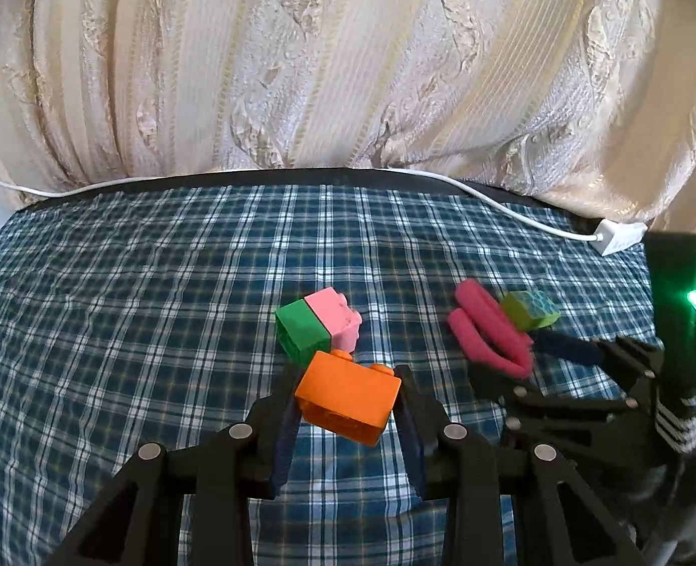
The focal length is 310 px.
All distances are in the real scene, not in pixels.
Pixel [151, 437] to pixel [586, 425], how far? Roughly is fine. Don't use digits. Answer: nine inches
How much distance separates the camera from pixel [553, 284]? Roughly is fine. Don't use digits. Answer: ten inches
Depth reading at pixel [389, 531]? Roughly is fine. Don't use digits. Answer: five inches
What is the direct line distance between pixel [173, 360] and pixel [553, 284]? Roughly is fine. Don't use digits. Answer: thirteen inches
